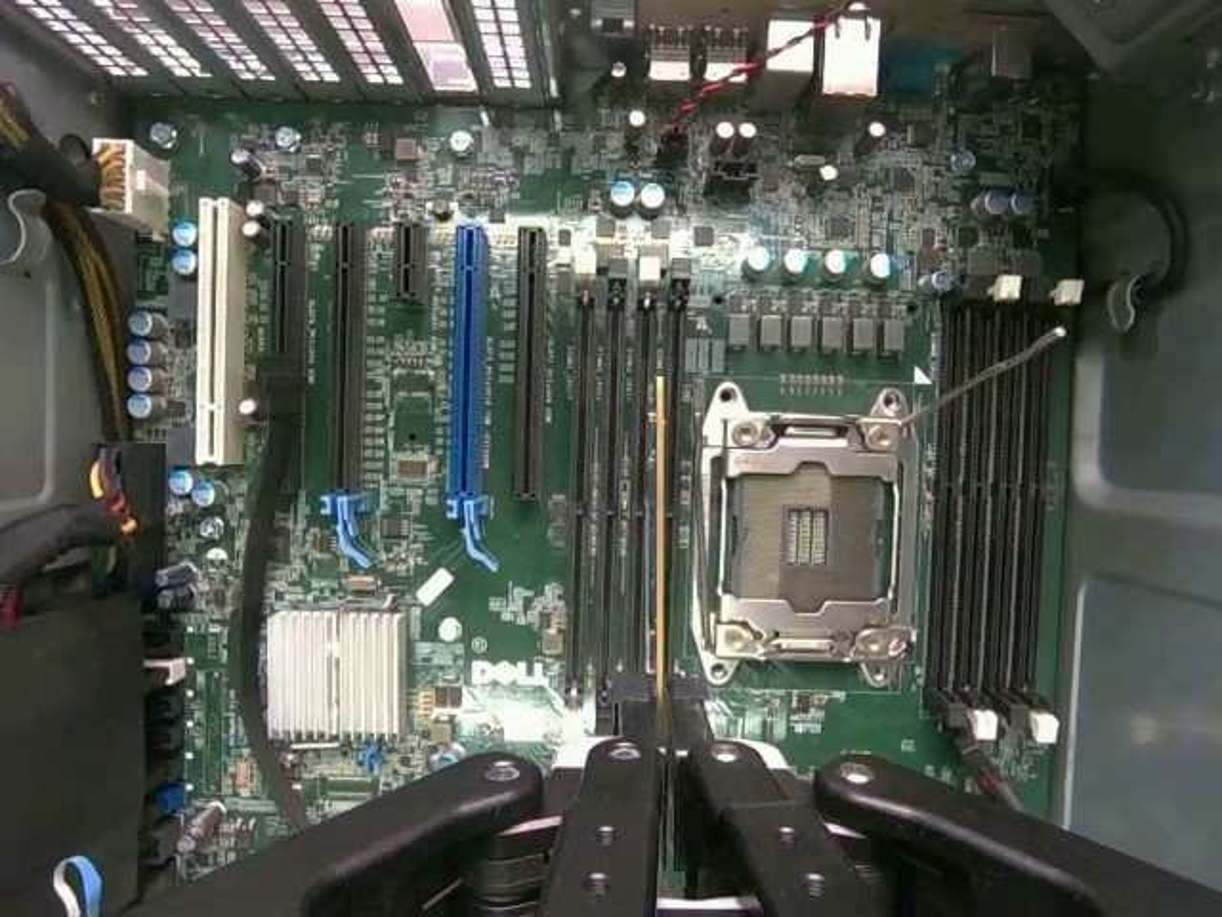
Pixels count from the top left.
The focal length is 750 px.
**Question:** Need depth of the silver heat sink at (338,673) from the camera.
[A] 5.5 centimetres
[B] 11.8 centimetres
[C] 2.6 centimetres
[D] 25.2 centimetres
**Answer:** D

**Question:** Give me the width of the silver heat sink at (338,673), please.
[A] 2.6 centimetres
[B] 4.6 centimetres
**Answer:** B

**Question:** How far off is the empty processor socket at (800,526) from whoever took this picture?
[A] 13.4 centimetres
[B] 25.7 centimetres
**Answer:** B

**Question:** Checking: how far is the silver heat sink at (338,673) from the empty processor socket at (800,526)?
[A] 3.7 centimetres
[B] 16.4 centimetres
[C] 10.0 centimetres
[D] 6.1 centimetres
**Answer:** B

